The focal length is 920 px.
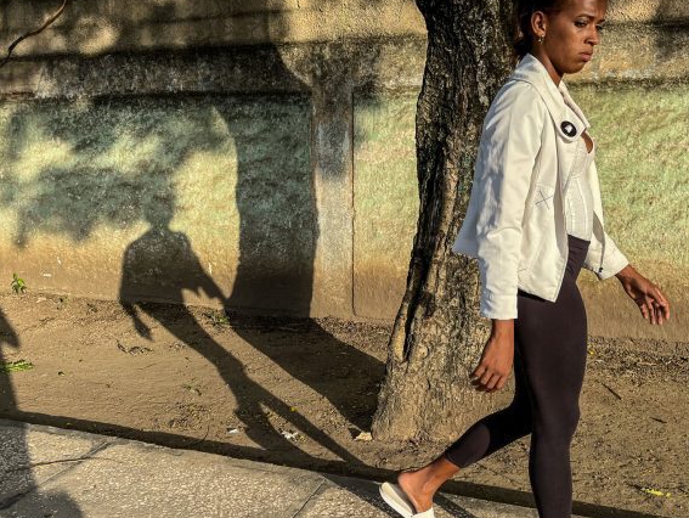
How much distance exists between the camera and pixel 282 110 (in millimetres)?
5874

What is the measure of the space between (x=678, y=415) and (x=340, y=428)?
5.35 ft

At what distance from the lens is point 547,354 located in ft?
8.46

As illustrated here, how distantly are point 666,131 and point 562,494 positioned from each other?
2944mm

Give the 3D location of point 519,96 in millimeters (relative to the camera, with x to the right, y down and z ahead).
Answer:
(464, -430, 2466)

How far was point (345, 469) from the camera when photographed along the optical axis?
3.98m

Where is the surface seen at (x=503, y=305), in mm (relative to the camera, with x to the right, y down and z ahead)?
(420, 124, 2430)

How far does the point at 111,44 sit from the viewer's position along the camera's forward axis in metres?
6.29

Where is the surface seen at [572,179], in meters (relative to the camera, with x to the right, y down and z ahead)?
(0.64, -0.22, 2.60)

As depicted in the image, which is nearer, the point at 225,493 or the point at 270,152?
the point at 225,493

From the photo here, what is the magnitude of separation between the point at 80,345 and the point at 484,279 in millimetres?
3903

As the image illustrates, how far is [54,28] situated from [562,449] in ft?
16.8

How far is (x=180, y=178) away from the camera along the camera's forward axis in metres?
6.21

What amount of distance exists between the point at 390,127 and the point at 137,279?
2.17 meters

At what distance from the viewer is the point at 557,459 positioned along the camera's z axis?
2649mm

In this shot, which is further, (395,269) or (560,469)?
(395,269)

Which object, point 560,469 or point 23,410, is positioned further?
point 23,410

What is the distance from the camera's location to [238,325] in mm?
6026

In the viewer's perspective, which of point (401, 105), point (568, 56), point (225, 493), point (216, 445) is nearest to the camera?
point (568, 56)

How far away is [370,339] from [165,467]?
2.18 metres

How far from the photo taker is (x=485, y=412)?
14.1ft

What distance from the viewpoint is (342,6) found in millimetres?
5576

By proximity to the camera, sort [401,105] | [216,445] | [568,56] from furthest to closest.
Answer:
[401,105]
[216,445]
[568,56]
